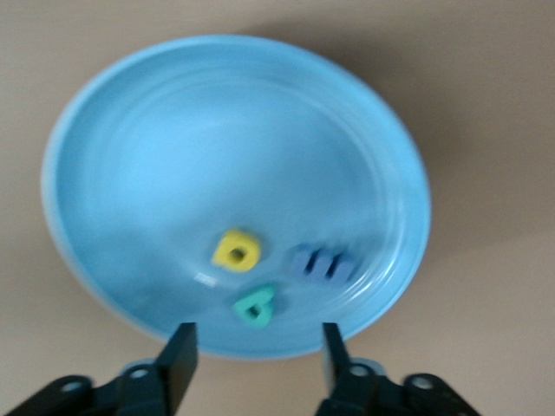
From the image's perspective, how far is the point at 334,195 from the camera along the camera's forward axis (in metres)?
0.18

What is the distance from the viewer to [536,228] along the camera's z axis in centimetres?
19.5

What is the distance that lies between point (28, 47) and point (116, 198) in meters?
0.08

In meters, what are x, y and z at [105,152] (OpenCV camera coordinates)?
(-0.089, -0.030, 0.170)

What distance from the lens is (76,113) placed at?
145 millimetres

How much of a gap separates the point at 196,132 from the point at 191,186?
0.104 feet

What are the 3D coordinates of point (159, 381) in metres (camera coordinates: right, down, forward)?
(-0.039, 0.055, 0.108)

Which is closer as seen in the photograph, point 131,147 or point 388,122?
point 388,122

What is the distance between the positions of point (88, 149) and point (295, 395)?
24.9 centimetres

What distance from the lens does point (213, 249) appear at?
0.20 metres

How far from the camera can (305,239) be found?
0.647 feet

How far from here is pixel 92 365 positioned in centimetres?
27.6

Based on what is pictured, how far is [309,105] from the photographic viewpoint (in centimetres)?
15.6

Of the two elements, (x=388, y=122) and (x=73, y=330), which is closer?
(x=388, y=122)

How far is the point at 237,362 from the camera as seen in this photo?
10.45 inches

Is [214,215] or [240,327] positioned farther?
[240,327]

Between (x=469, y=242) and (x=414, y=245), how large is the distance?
0.05m

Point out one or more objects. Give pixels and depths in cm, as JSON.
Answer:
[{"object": "glossy round blue plate", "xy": [131, 173], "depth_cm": 18.1}]
